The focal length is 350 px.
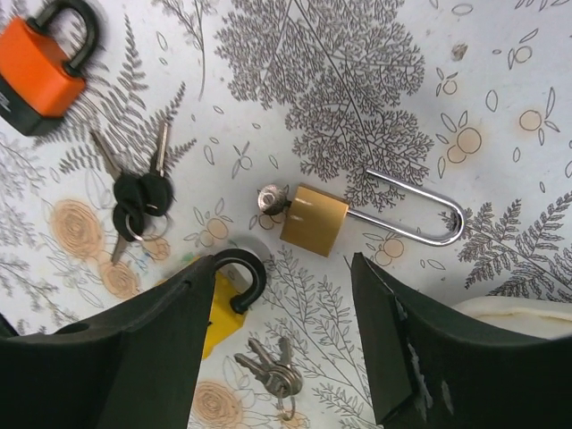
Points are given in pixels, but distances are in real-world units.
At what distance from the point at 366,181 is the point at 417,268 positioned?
5.1 cm

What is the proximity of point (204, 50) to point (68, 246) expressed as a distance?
154 millimetres

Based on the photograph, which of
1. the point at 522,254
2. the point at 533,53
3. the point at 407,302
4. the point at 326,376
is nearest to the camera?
the point at 407,302

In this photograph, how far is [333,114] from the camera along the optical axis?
0.16m

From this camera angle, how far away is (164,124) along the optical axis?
185mm

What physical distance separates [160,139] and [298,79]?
81 millimetres

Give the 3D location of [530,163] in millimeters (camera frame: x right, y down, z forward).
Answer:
(105, -24, 149)

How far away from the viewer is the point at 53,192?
0.22 meters

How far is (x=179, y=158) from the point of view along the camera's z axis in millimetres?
190

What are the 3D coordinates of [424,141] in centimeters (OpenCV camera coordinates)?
(6.2, -3.4, 15.7)

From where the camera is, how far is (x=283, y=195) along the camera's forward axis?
0.18 meters

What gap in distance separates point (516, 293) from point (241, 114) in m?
0.16

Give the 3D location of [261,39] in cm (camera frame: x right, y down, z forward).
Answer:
(-1.2, -8.3, 16.1)

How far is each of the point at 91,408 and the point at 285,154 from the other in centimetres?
13.5

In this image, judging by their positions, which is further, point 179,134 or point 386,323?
point 179,134

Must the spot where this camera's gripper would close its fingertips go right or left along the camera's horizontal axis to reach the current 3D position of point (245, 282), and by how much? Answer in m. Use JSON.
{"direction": "left", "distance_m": 0.022}

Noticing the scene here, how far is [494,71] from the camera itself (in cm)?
14.3

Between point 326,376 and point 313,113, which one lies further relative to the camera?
point 326,376

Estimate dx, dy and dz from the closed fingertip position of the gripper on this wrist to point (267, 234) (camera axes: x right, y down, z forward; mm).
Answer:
(-9, -10, 40)

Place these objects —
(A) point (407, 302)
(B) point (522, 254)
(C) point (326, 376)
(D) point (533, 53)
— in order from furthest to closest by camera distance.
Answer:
(C) point (326, 376) → (B) point (522, 254) → (D) point (533, 53) → (A) point (407, 302)

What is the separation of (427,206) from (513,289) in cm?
5.8

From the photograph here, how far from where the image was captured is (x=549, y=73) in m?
0.14

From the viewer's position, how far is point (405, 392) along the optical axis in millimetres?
84

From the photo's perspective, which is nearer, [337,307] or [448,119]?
[448,119]

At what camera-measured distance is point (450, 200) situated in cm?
16.1

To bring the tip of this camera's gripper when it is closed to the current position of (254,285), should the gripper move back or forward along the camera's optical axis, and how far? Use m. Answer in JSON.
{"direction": "forward", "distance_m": 0.037}

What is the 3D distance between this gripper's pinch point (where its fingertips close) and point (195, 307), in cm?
4.4
